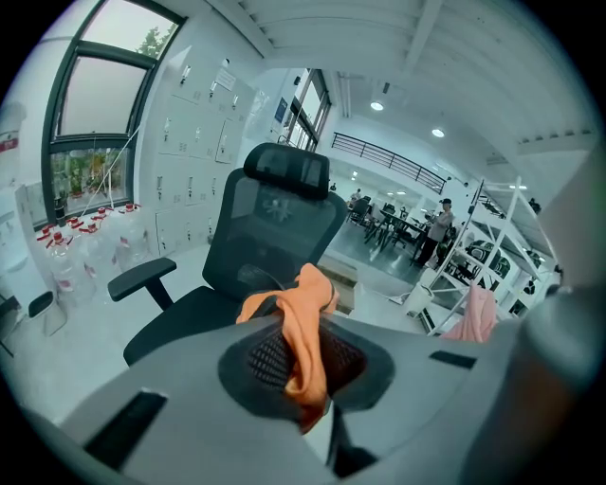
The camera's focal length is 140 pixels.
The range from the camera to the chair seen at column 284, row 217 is 54.2 cm.
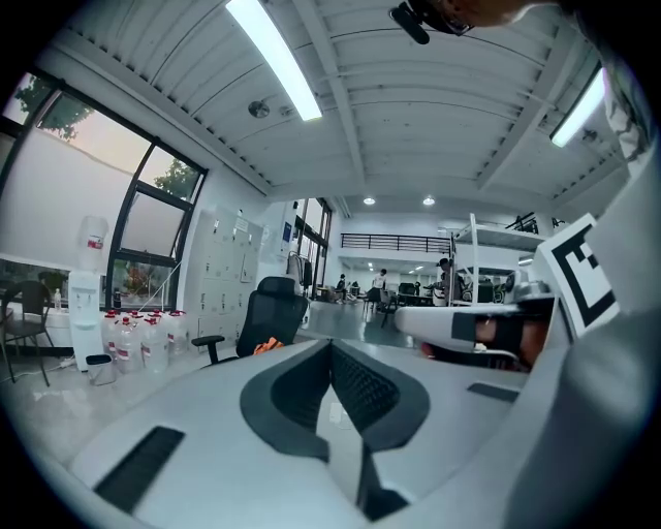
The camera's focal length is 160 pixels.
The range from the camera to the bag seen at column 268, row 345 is 73.2 cm.
